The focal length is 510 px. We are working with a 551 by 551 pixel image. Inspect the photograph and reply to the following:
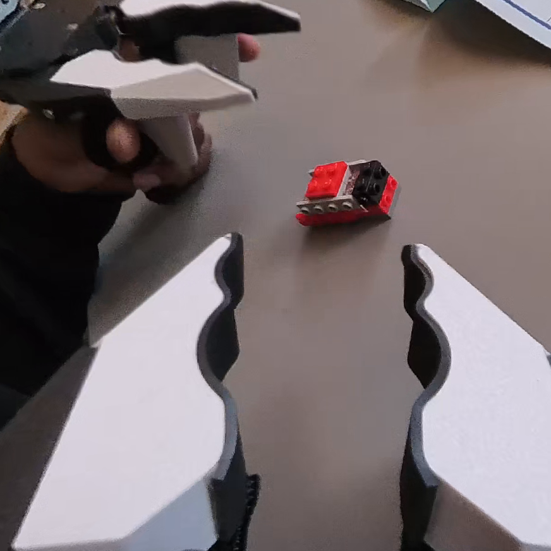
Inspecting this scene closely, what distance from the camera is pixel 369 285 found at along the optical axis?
20.4 cm

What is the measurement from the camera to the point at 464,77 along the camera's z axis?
22.5cm

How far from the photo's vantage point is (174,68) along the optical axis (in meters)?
0.237

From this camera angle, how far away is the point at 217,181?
1.118ft

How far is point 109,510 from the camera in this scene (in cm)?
6.7

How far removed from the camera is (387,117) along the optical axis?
24.9 centimetres

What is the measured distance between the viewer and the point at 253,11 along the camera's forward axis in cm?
25.8

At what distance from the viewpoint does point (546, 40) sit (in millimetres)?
193

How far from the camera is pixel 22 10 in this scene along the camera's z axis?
0.312m
